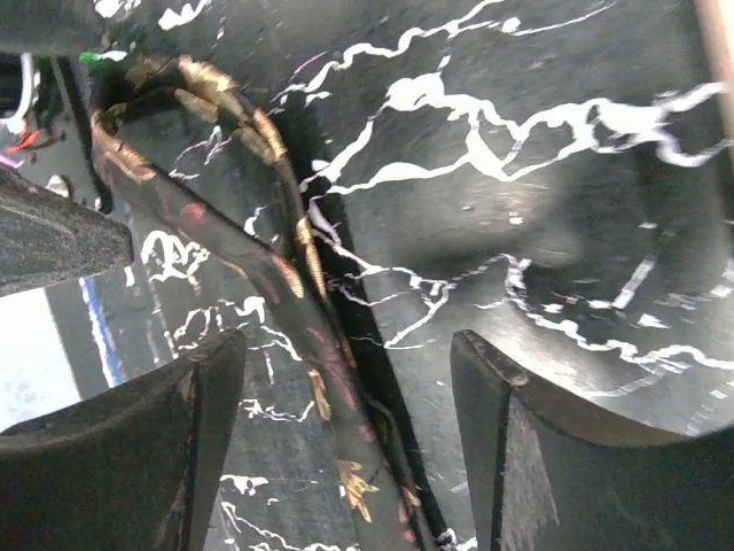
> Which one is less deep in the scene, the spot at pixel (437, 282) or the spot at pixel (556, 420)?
The spot at pixel (556, 420).
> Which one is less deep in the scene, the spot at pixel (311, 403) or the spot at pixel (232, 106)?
The spot at pixel (232, 106).
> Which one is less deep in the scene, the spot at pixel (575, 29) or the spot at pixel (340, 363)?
The spot at pixel (575, 29).
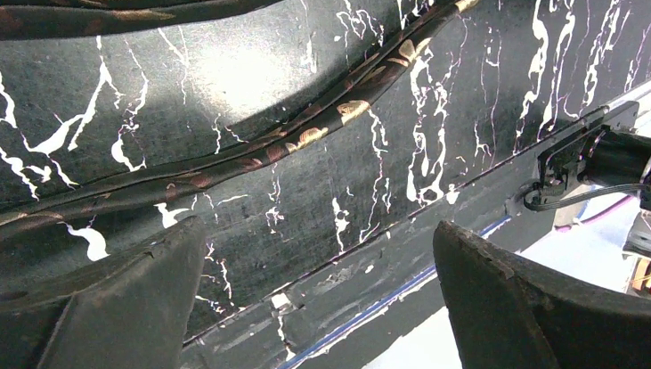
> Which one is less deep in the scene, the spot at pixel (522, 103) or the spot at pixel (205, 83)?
The spot at pixel (205, 83).
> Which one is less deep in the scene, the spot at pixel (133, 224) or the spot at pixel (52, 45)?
The spot at pixel (52, 45).
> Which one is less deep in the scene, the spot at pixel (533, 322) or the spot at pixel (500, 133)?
The spot at pixel (533, 322).
